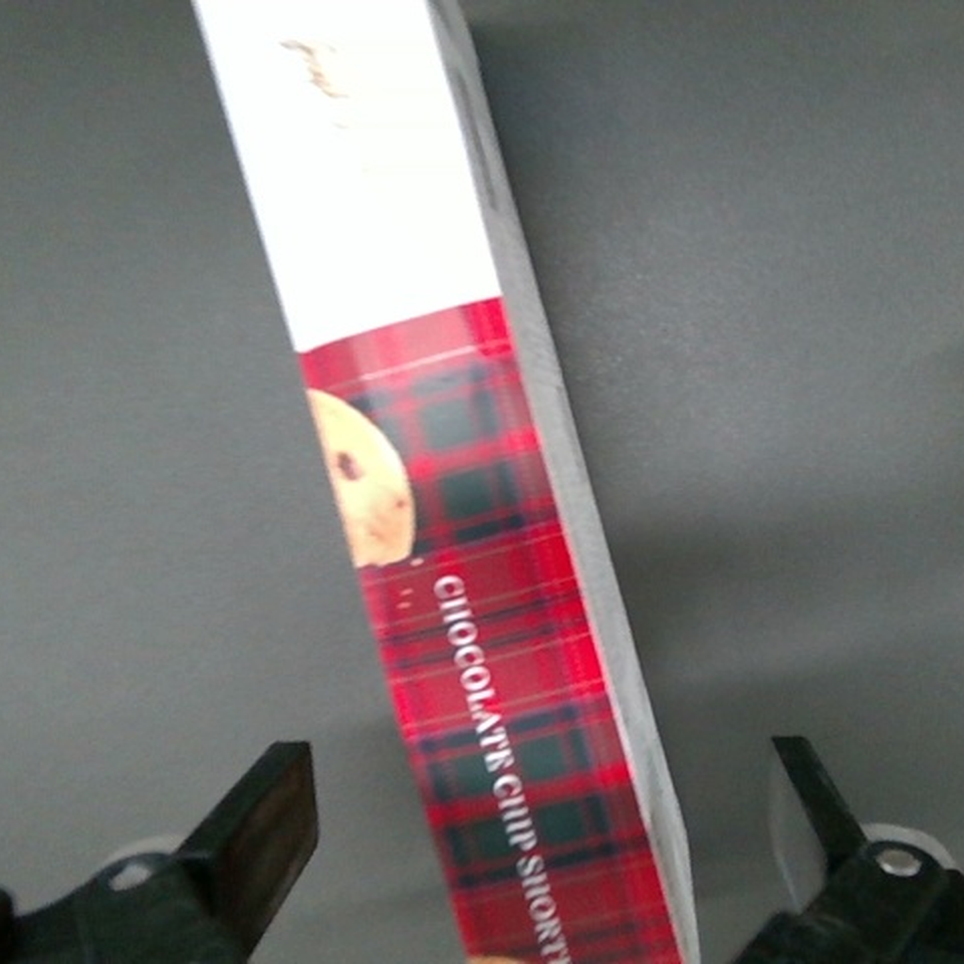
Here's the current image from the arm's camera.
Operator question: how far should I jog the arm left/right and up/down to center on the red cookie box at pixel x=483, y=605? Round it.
Left: 1 centimetre, up: 4 centimetres.

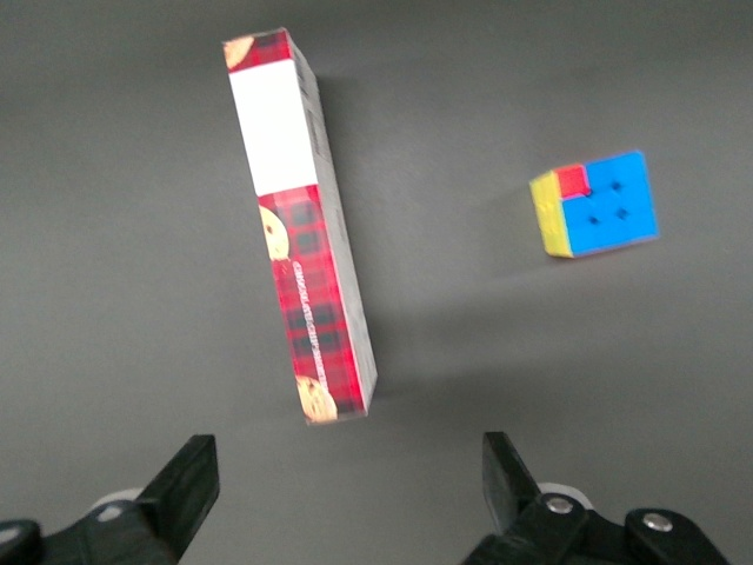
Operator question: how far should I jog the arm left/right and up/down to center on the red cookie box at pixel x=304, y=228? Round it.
Left: 3 centimetres, up: 7 centimetres.

